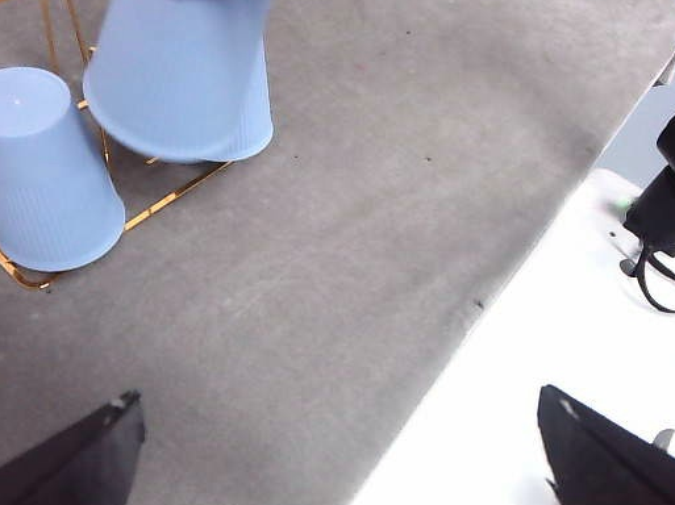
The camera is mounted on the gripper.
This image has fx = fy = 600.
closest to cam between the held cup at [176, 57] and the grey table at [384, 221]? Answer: the held cup
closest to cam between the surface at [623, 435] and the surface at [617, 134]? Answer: the surface at [623, 435]
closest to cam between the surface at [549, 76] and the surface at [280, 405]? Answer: the surface at [280, 405]
